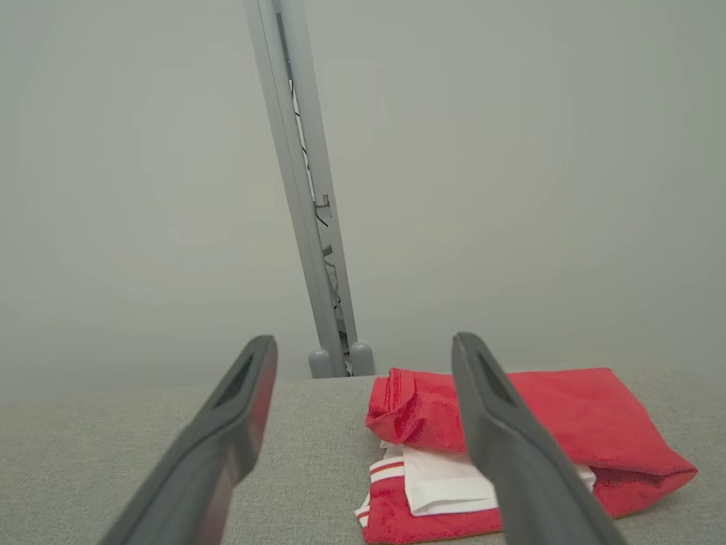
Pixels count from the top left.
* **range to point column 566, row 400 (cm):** 30.9
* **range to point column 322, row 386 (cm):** 44.1
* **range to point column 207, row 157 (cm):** 63.1
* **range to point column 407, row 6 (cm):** 55.6
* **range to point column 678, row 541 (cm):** 23.3
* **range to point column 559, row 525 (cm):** 6.0
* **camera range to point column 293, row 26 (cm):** 57.6
